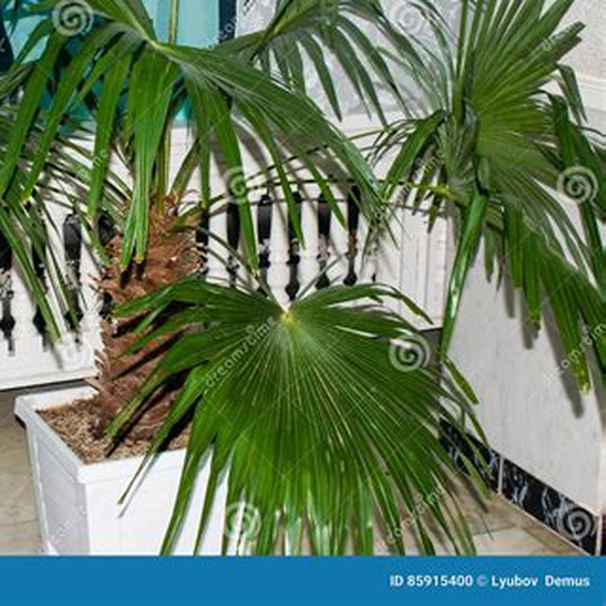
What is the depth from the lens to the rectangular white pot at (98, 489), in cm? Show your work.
Edges: (33, 481), (226, 481)
Actual size across the view ≈ 30.9 cm
Apparent size = 226 − 33 = 193 px
Focal length ≈ 1400 px
Depth = focal length × actual size / apparent size = 1400 × 30.9 / 193 = 224.1 cm
